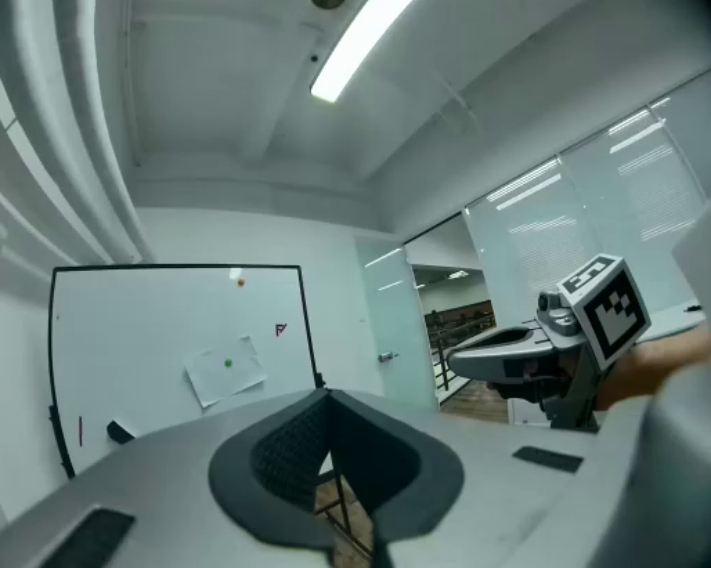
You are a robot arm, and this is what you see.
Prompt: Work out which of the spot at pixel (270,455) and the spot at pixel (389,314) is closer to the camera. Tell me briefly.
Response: It looks like the spot at pixel (270,455) is nearer.

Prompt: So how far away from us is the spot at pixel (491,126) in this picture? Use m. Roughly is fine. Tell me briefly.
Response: About 1.8m.

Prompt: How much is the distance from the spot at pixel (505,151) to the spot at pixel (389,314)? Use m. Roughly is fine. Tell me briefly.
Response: approx 2.2m

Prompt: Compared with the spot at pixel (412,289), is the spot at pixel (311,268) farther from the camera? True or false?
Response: false

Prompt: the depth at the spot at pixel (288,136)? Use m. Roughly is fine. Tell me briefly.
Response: Close to 2.0m.

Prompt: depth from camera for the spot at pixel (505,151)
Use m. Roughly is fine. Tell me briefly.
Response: The camera is 1.8m from the spot at pixel (505,151).

